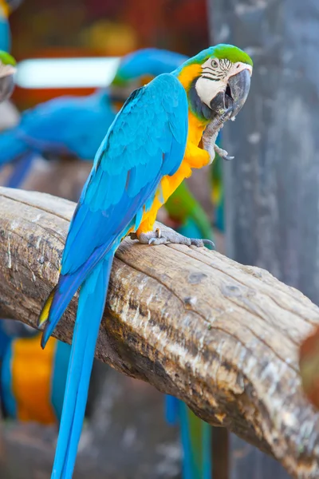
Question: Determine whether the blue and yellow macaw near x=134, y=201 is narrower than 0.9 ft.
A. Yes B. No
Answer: A. Yes

